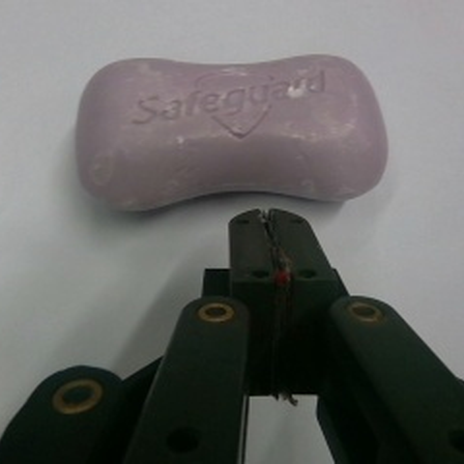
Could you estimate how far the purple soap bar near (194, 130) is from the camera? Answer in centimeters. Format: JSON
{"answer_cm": 11.4}
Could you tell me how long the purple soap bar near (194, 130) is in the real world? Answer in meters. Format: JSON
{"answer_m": 0.088}
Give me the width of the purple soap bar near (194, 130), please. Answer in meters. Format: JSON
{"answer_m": 0.037}
